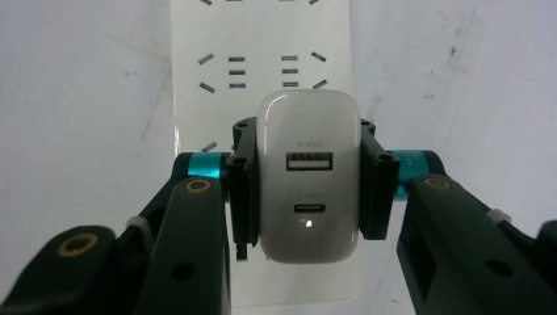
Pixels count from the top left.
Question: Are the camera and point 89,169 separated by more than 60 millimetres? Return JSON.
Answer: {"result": true}

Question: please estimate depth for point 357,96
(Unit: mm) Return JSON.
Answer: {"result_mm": 169}

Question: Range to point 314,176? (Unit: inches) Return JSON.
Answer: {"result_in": 4}

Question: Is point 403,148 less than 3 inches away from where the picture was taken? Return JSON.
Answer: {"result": false}

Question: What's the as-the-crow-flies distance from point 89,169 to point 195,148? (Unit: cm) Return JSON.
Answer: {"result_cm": 7}

